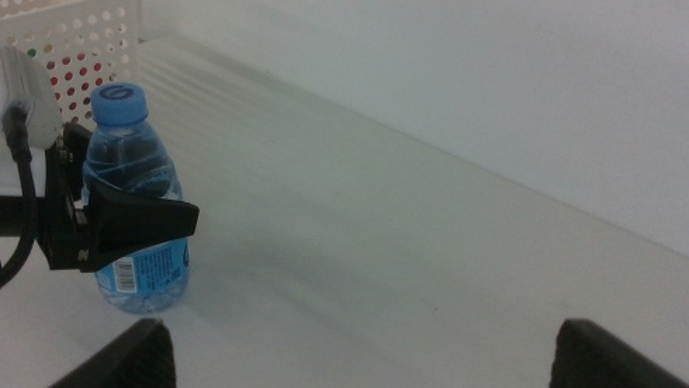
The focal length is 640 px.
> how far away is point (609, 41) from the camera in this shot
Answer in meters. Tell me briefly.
From where the picture was taken, point (609, 41) is about 0.543m away.
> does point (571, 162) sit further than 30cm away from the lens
yes
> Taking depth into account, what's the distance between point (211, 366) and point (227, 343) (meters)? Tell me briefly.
The vector from point (211, 366) to point (227, 343) has a length of 0.021m.
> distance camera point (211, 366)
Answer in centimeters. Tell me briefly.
The distance between the lens and point (211, 366) is 43.4cm.
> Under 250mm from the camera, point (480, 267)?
no
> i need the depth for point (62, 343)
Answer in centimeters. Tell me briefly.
Along the camera's viewing axis, point (62, 343) is 43.6cm out.
